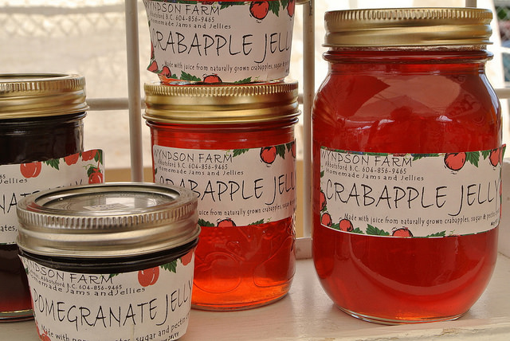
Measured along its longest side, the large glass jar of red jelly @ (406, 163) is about 13.1cm.
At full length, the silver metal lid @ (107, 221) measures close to 7.0cm.
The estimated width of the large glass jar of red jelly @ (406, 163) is 7.8cm.
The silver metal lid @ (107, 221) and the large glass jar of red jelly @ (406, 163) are 12.4cm apart.
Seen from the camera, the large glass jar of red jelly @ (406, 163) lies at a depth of 41.5cm.
